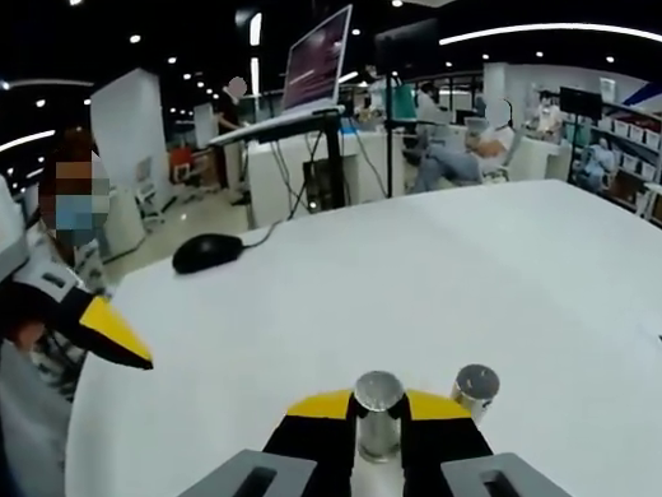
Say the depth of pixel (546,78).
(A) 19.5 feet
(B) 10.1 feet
(B) 10.1 feet
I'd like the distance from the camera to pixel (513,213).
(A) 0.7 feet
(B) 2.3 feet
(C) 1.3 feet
(C) 1.3 feet
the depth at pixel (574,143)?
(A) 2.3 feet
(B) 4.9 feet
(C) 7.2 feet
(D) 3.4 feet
(C) 7.2 feet
